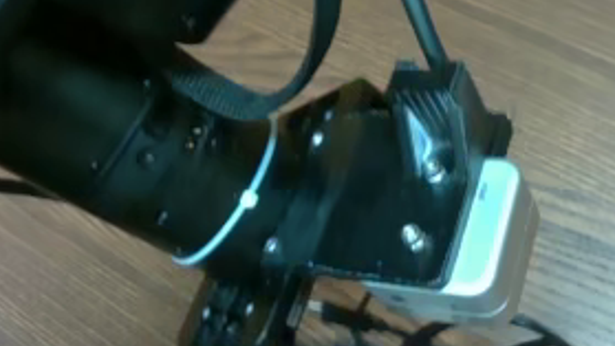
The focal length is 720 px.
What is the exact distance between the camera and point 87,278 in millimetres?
529

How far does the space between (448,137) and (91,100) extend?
97 mm

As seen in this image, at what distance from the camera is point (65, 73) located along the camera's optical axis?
202mm

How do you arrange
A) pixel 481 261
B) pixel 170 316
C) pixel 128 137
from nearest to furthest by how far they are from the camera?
1. pixel 481 261
2. pixel 128 137
3. pixel 170 316

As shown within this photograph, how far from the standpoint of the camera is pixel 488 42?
0.505 meters

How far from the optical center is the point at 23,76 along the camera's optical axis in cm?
19.8

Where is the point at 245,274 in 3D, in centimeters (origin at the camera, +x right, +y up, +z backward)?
(-1.9, -3.3, -23.7)

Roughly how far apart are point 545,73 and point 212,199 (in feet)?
1.098

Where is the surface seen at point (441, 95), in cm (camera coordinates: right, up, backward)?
(3.8, 2.1, -19.7)

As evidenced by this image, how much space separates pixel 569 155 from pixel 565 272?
80 mm

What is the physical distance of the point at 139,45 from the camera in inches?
8.05

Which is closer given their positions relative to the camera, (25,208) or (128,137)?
(128,137)

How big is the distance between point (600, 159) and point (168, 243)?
1.068ft

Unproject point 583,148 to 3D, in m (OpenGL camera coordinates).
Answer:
(0.183, 0.017, -0.458)

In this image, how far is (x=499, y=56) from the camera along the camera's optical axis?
0.498 meters

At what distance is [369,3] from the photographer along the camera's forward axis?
0.543 meters

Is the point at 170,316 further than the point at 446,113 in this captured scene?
Yes

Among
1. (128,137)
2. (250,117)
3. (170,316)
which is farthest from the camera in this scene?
(170,316)

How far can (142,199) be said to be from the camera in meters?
0.218

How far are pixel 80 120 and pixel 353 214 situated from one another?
79mm

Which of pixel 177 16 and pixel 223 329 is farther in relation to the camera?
pixel 223 329

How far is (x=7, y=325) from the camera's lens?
0.535 meters

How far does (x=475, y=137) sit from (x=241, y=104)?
2.99 inches
